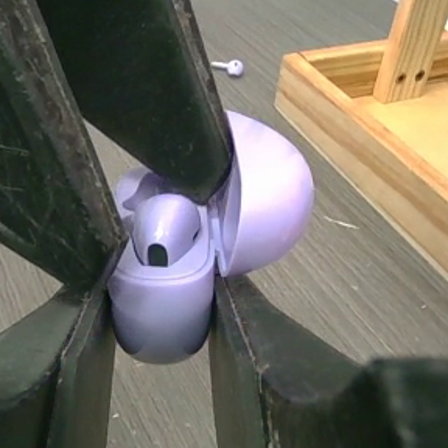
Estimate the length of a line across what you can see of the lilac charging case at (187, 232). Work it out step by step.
True span: about 4.6 cm
Endpoints: (112, 315), (278, 134)
Apparent span = sqrt((278 - 112)^2 + (315 - 134)^2) = 246 px
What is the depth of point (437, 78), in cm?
58.5
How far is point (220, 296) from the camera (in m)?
0.112
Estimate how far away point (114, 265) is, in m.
0.109
